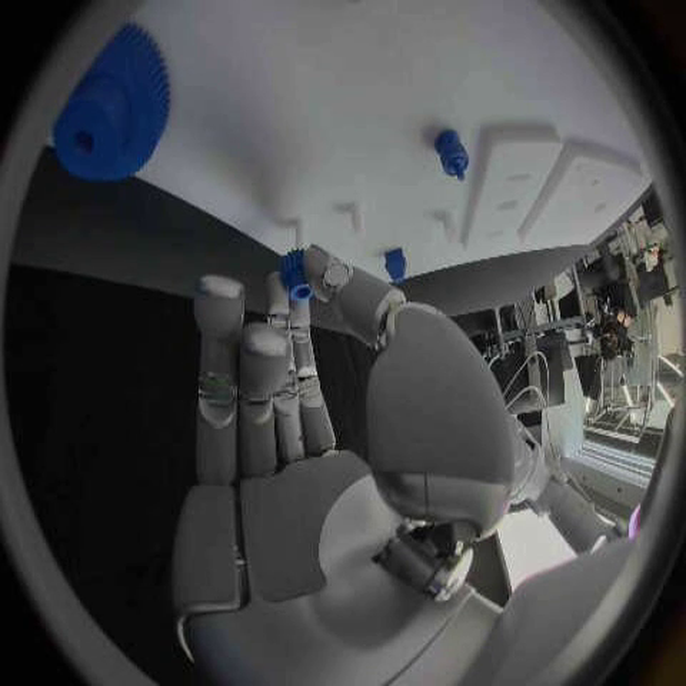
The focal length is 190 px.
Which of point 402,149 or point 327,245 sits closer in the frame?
point 402,149

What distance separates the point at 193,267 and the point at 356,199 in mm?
159

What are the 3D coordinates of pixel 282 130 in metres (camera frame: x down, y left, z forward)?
(-0.075, 0.025, 0.064)

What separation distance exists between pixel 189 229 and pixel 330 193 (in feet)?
0.338

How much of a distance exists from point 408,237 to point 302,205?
96 mm

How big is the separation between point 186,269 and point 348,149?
0.172 m

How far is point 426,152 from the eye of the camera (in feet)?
0.251

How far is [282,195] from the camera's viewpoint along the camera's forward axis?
0.100 meters

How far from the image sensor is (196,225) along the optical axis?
0.341ft

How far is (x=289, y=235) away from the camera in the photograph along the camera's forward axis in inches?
5.40

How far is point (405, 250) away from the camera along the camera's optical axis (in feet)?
0.576

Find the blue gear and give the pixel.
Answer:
[113,105]

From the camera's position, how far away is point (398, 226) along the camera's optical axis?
139mm

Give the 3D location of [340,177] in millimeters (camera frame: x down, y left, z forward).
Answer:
(-74, -2, 94)

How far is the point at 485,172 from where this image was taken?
2.91 inches

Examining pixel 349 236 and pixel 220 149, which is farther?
pixel 349 236

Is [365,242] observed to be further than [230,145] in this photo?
Yes

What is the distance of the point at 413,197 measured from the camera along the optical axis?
10.9cm
